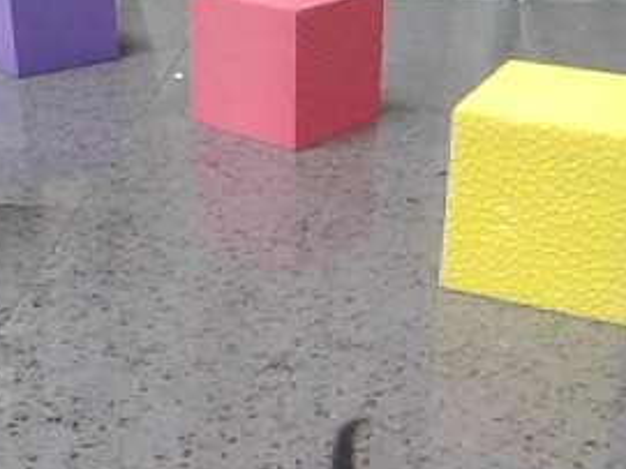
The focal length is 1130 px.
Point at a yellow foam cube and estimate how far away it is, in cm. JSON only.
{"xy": [564, 155], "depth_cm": 33.0}
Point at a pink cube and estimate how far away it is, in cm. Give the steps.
Pixel: (287, 42)
Edges: (195, 60), (382, 60)
Span in pixels = 382 - 195 = 187 px
Actual span ~ 8.2 cm
Distance from the camera = focal length * actual span / span in pixels = 1130 * 8.2 / 187 = 49.6 cm
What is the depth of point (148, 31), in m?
0.662
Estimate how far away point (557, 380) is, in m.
0.315
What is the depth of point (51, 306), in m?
0.352
